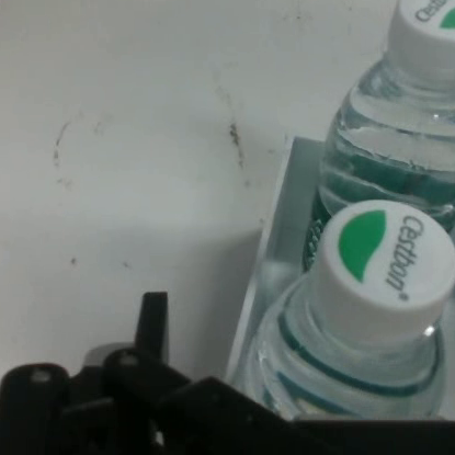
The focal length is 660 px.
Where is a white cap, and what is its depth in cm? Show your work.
Location: (384, 273)
Endpoints: (360, 343), (406, 205)
Span in the image = √((406 − 360)² + (343 − 205)²) = 145 px
Physical span ≈ 3.5 cm
Depth = focal length × physical span / span in the image = 660 × 3.5 / 145 = 15.9 cm
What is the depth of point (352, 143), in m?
0.25
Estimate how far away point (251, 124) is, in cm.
45.2
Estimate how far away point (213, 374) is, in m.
0.34
